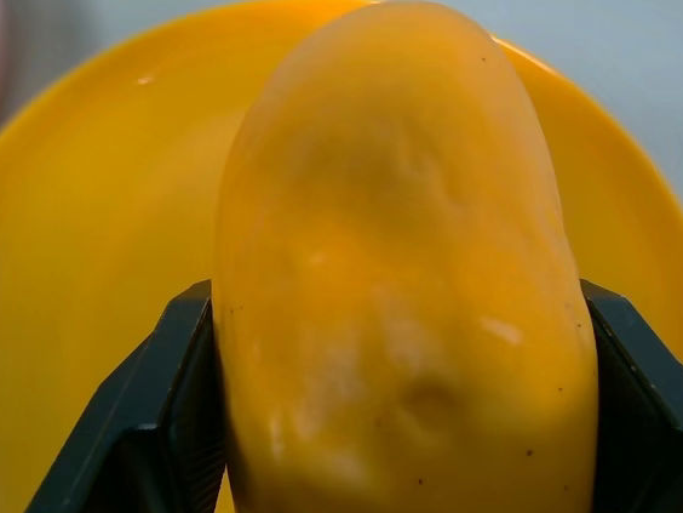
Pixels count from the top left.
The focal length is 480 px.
[request] the mango at (396, 290) further than 8 centimetres from cam
True or false?
[reply] false
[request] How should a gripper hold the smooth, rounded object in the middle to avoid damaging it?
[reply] Gently, with light, even pressure
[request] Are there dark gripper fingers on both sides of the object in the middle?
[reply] Yes, there is a dark finger on its left and another on its right.
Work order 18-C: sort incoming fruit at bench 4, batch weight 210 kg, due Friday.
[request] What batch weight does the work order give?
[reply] The work order gives a batch weight of 210 kg.
[request] distance from camera to the spot at pixel (350, 263)?
[reply] approximately 6.2 centimetres
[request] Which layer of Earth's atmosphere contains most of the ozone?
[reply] The stratosphere
[request] I want to know how far the spot at pixel (197, 335) is from the camera.
[reply] approximately 6.8 centimetres
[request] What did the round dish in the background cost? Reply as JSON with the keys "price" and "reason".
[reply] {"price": null, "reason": "The photo doesn't show what the dish cost."}
